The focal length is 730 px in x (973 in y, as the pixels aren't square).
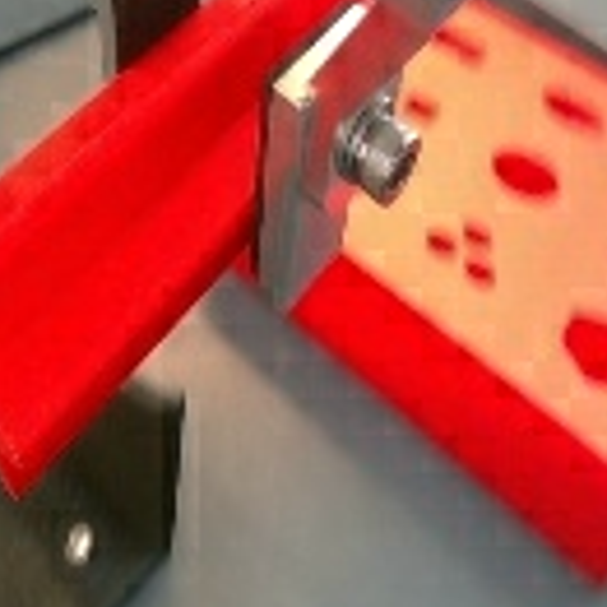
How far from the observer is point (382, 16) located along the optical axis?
11.6 centimetres

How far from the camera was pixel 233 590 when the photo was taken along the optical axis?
11.49 inches

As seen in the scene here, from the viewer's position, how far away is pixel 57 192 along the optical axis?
121mm

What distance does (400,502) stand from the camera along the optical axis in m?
0.334

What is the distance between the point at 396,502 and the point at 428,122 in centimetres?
16.8

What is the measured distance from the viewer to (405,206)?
37.0 centimetres

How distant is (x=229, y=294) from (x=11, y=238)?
0.887 ft

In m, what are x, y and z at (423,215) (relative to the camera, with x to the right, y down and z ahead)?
(0.057, -0.032, 0.368)

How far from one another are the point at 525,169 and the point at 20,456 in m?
0.358

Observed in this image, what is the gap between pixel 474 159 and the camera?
403 millimetres

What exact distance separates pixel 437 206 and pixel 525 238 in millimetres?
43

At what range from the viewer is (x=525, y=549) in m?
0.333

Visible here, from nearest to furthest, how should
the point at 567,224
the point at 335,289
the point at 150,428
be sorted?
the point at 150,428, the point at 335,289, the point at 567,224

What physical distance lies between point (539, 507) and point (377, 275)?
10.3 cm

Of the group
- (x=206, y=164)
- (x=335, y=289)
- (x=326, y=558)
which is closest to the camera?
(x=206, y=164)

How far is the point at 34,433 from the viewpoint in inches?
4.37

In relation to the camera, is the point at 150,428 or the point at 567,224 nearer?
the point at 150,428

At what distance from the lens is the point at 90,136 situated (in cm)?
12.7

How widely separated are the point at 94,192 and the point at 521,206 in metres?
0.299

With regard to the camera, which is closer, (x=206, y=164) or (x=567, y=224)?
(x=206, y=164)

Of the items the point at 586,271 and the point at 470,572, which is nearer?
the point at 470,572

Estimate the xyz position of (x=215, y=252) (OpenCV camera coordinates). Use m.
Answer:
(-0.016, -0.007, 0.131)

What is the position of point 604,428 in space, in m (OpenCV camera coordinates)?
(0.119, 0.038, 0.311)
